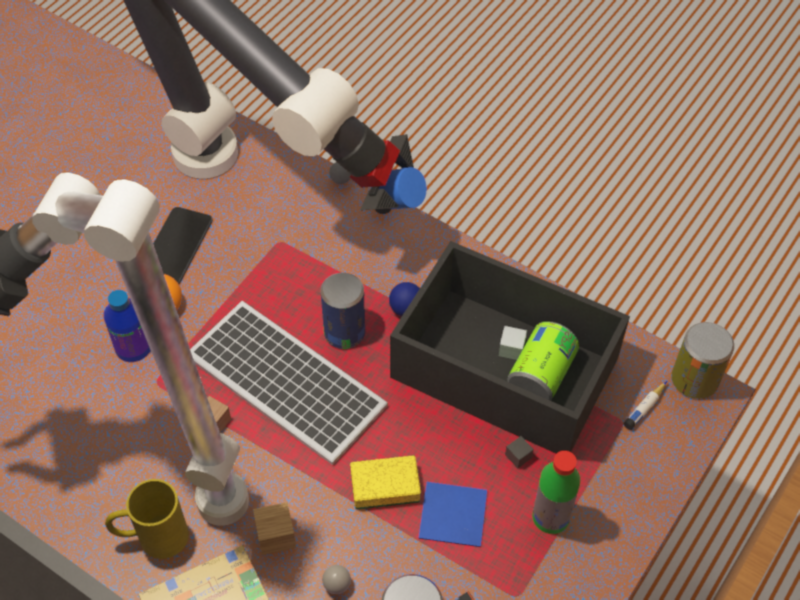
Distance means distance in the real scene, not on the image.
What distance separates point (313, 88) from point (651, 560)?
32.37 inches

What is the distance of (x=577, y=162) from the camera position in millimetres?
3111

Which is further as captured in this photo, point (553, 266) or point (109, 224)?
point (553, 266)

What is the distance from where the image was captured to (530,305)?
6.258 feet

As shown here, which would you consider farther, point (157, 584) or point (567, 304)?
point (567, 304)

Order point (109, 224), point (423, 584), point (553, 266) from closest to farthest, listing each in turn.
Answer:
point (109, 224)
point (423, 584)
point (553, 266)

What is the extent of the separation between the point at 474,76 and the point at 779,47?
2.794ft

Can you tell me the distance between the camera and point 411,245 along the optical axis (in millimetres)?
2045

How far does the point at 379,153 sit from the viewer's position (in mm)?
1799

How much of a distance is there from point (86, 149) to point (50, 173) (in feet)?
0.257

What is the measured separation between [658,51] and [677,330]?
0.920 meters

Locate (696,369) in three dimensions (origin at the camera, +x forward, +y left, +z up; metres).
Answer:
(1.812, -0.441, -0.103)

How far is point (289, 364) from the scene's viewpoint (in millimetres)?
1892

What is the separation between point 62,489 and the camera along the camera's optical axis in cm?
178.4

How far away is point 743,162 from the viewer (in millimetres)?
3115

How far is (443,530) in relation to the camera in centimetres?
174.6

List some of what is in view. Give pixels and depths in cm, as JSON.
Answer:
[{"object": "bottle", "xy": [556, 494], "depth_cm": 164.7}, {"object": "block", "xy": [274, 528], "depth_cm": 169.8}]

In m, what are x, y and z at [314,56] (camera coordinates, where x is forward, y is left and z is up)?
(3.324, 0.233, 0.664)
